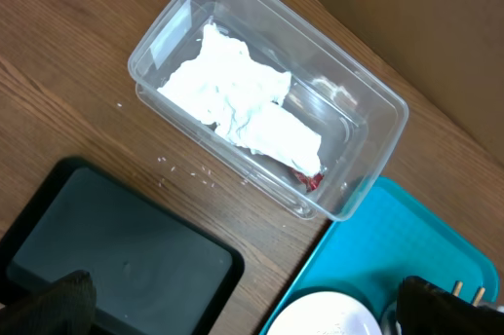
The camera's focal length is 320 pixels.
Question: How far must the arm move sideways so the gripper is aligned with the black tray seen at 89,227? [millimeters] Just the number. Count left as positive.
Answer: +210

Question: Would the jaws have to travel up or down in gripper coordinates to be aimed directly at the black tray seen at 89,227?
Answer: down

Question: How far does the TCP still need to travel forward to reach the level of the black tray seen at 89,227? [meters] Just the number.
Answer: 0.272

